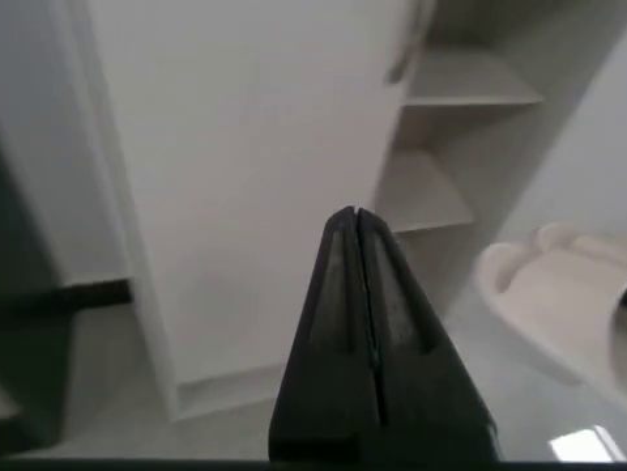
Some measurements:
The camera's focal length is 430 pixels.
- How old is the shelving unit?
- Can't tell its age from the photo.
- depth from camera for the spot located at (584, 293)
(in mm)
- 365 mm, roughly.
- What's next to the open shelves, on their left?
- A plain white panel that looks like a cabinet door or side is next to the shelves.
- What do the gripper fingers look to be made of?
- Black plastic or rubber, by the look of it
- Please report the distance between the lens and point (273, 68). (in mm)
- It's about 437 mm away.
